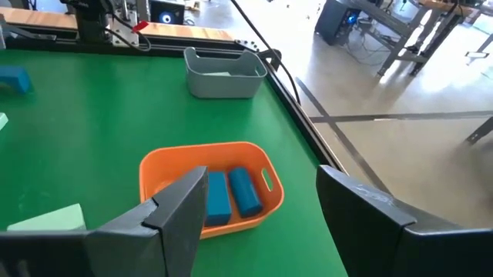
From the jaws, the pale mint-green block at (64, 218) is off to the left as seen in the photo.
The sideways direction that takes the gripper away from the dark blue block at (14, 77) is right.
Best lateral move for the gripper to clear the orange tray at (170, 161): right.
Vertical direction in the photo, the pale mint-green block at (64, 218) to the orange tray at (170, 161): up.
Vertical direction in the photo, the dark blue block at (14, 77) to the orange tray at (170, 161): down.
